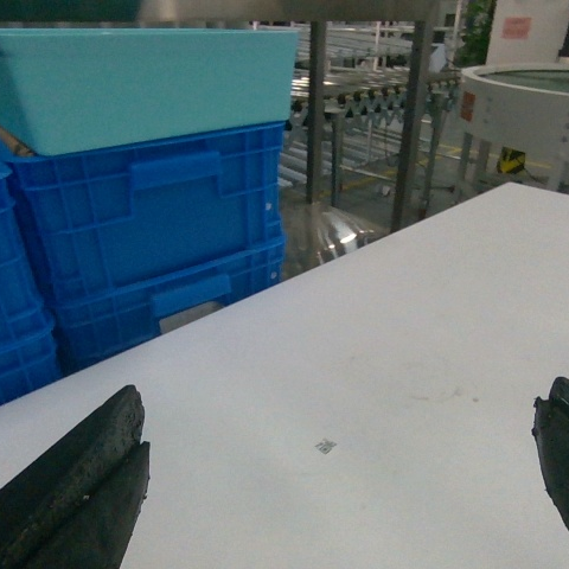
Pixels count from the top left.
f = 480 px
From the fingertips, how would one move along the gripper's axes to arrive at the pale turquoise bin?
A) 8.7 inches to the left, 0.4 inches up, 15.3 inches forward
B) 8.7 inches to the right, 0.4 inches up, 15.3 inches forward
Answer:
A)
